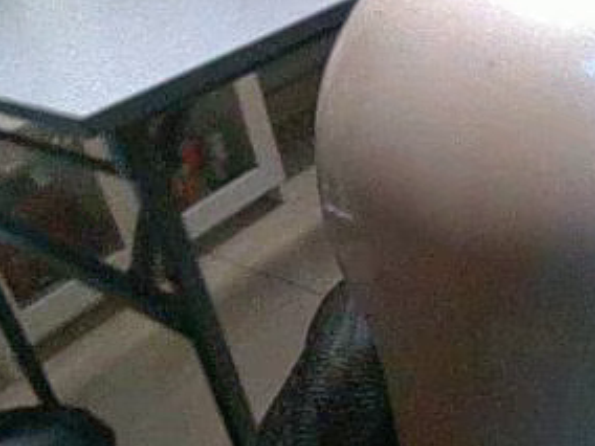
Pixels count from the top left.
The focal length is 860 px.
the spot at [306, 386] depth (from camera) - 67 millimeters
the spot at [344, 371] depth - 66 millimeters
straight-line distance the spot at [369, 398] to the spot at [306, 386] - 5 millimeters
the spot at [369, 398] depth - 64 millimeters
more distant: the spot at [380, 3] or the spot at [51, 101] - the spot at [51, 101]
